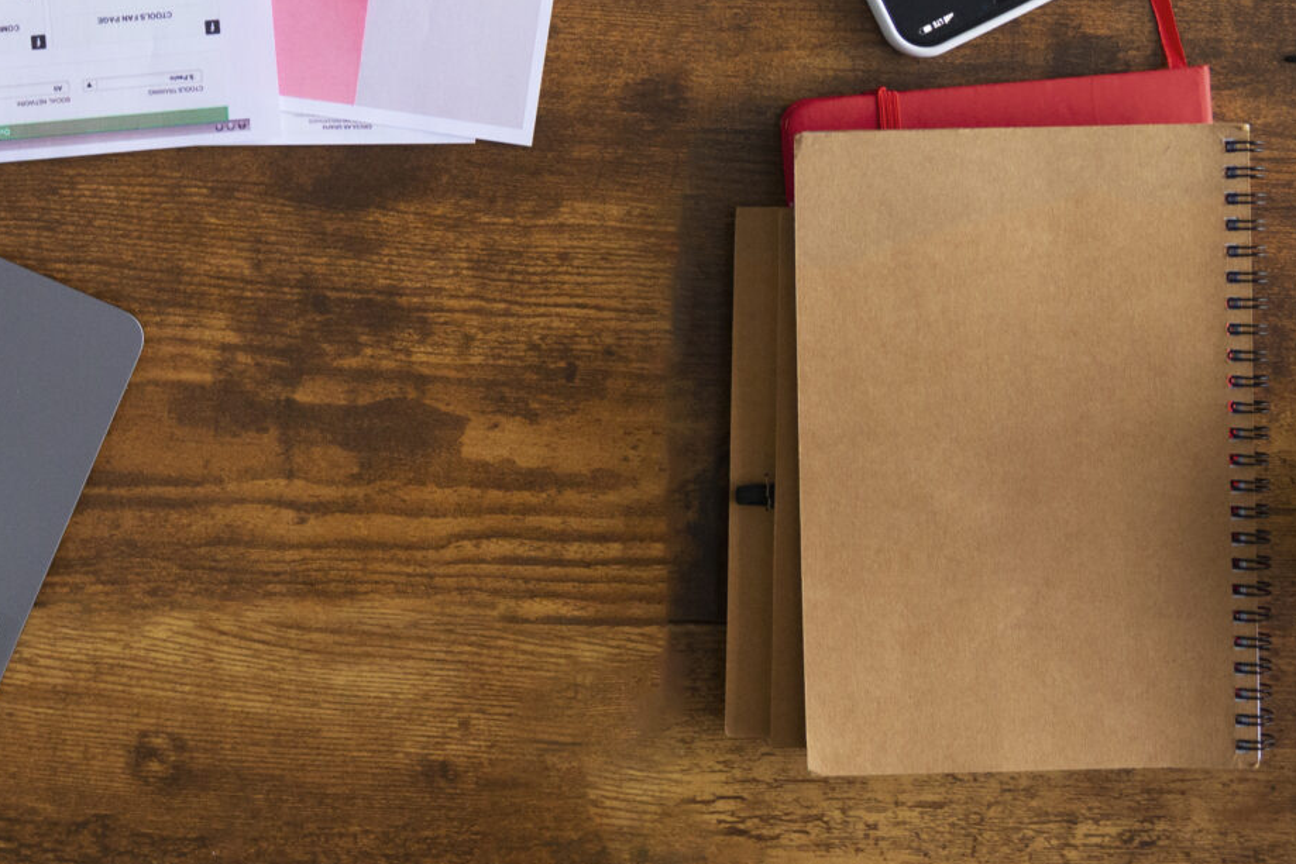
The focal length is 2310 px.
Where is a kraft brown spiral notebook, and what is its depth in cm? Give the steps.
Pixel: (1028, 448)
Endpoints: (1021, 131), (1035, 766)
Size in pixels = √((1035 - 1021)² + (766 - 131)²) = 635 px
Physical size ≈ 20.8 cm
Distance = focal length × physical size / size in pixels = 2310 × 20.8 / 635 = 75.7 cm
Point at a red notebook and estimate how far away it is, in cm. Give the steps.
Pixel: (1028, 95)
Endpoints: (783, 138), (1202, 66)
Size in pixels = √((1202 - 783)² + (138 - 66)²) = 425 px
Physical size ≈ 14.2 cm
Distance = focal length × physical size / size in pixels = 2310 × 14.2 / 425 = 77.2 cm
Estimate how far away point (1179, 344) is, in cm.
75.7
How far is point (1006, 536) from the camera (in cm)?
75.7
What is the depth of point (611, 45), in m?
0.78
